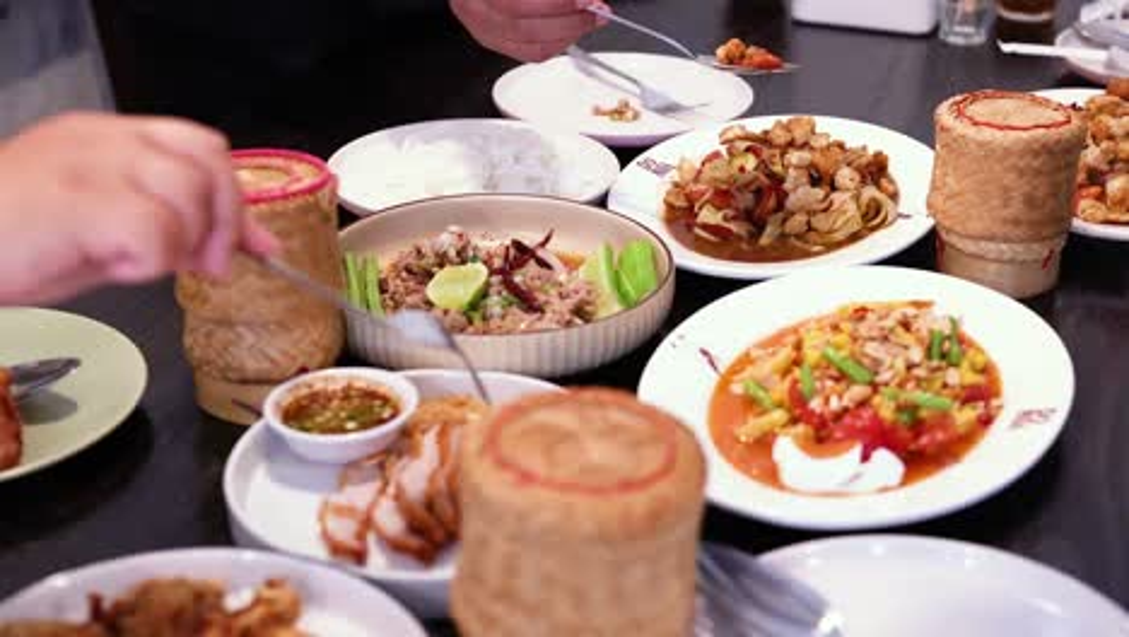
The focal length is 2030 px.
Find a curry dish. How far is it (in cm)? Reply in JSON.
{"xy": [860, 389], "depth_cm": 115.1}
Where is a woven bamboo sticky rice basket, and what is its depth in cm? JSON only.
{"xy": [259, 300], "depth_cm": 114.2}
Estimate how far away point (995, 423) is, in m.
1.14
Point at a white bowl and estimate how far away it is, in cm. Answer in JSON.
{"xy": [527, 228], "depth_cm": 136.7}
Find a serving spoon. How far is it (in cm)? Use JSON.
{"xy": [392, 324], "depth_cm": 109.0}
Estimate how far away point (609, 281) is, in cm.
128.9
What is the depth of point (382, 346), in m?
1.20
